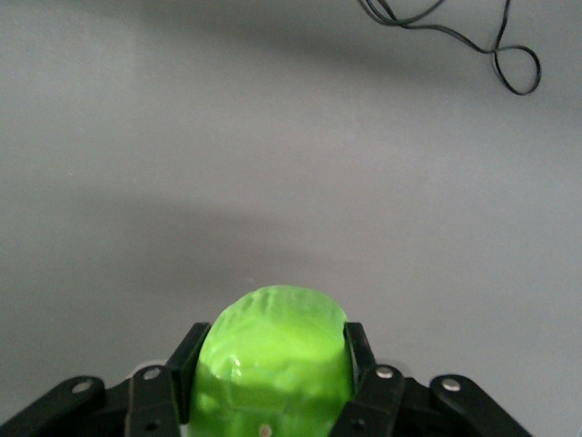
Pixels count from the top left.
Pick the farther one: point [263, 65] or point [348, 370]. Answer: point [263, 65]
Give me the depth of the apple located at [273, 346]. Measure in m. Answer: 0.139
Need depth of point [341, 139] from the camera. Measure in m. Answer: 0.471
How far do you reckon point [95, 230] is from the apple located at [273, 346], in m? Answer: 0.453
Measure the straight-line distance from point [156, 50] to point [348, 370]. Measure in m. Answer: 0.459
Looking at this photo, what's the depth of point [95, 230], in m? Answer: 0.498
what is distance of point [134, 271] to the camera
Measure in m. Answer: 0.511
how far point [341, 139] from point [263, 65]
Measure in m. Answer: 0.140
